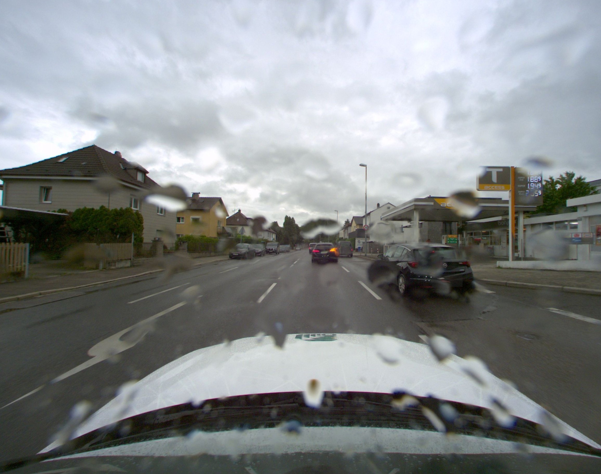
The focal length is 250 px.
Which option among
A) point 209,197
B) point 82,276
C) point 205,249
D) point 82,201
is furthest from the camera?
point 209,197

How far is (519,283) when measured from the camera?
282 inches

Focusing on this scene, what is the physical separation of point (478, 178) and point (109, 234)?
2019cm

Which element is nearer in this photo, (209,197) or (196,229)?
(196,229)

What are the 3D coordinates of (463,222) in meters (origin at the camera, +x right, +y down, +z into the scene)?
(20.47, -1.73, 30.59)

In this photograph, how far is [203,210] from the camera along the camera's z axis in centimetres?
4110

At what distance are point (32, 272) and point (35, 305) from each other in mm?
4525

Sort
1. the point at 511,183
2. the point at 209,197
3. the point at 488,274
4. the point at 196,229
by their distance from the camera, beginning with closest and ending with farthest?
1. the point at 488,274
2. the point at 511,183
3. the point at 196,229
4. the point at 209,197

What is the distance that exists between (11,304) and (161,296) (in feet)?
10.7

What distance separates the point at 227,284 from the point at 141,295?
2540 millimetres

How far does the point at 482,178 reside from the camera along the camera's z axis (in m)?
12.2

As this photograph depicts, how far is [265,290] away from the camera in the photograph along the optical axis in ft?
25.8

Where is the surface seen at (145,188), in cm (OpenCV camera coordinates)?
(-1416, -436, 2382)

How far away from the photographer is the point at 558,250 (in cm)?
1794

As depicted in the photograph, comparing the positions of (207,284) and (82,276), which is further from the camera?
(82,276)

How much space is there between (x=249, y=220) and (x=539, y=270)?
6183 cm

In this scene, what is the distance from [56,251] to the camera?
14.9 meters

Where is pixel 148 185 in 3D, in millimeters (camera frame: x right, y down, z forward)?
(-15344, -5139, 26392)

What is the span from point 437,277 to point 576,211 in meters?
20.1

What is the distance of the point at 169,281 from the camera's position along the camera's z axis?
10031mm

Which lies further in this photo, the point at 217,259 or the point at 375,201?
the point at 375,201

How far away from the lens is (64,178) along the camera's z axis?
20.1 m

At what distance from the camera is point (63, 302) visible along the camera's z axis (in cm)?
666
